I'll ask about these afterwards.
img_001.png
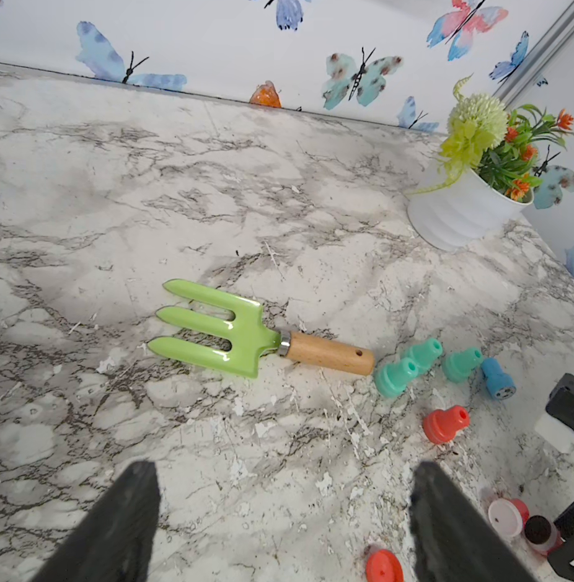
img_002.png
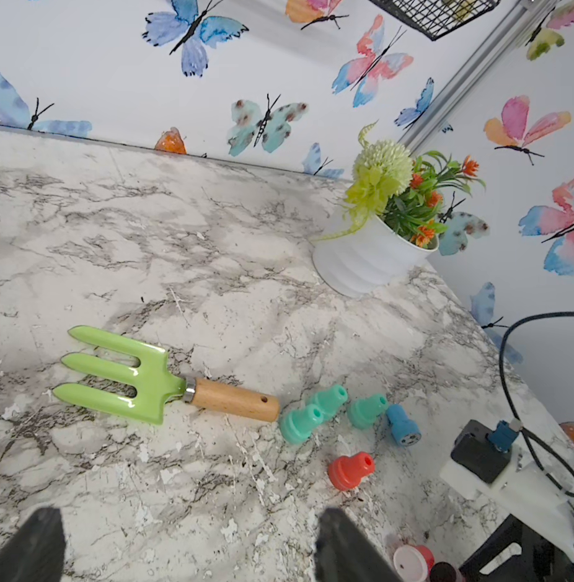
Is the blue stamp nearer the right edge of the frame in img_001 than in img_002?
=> Yes
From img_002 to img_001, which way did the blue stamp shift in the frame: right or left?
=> Right
